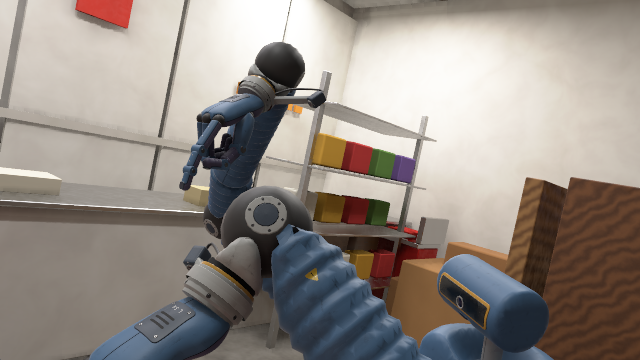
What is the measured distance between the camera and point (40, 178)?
2.662 meters

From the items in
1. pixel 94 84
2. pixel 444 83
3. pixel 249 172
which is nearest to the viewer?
pixel 249 172

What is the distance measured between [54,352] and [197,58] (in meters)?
2.924

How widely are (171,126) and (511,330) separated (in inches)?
165.14

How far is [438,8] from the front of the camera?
5.482 m

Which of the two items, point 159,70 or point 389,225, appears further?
point 389,225

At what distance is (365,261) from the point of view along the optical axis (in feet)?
13.721

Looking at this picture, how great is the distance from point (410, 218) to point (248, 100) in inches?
193.01

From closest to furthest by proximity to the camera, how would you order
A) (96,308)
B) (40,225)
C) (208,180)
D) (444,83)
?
(40,225) → (96,308) → (208,180) → (444,83)

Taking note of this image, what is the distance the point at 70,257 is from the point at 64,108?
1.607 metres

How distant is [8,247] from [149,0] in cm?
258.2

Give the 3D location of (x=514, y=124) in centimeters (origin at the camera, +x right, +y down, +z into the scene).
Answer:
(203.2, -58.0, 475.6)

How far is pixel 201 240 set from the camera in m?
3.377

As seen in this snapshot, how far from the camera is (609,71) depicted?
4245mm

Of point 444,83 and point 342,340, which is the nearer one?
point 342,340

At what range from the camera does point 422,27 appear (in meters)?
5.598

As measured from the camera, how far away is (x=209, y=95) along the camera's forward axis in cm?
474.0

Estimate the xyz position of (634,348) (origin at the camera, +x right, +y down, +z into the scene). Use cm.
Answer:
(84.3, 45.2, 122.1)

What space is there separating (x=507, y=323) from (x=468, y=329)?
226mm

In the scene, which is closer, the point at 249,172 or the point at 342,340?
the point at 342,340

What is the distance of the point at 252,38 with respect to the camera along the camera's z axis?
16.440ft

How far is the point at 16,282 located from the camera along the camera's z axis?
8.247ft

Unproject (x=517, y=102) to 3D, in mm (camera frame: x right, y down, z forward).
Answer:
(2065, -810, 4760)
